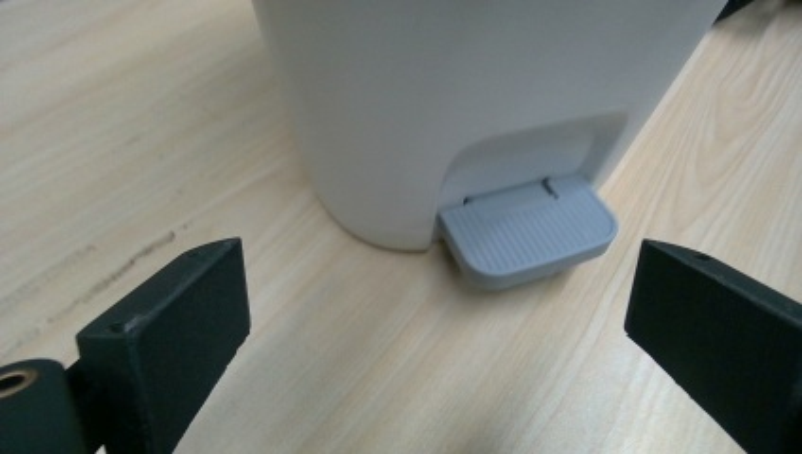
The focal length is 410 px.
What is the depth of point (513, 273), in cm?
15.5
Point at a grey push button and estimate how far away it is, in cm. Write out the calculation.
Position in the image: (524, 231)
Opposite edges: (453, 253), (605, 208)
Span in the image = sqrt((605 - 453)**2 + (253 - 208)**2) = 159 px
Physical span ~ 6.8 cm
Distance from the camera = focal length * physical span / span in the image = 410 * 6.8 / 159 = 17.5 cm
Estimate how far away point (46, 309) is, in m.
0.18
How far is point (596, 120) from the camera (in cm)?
14.6
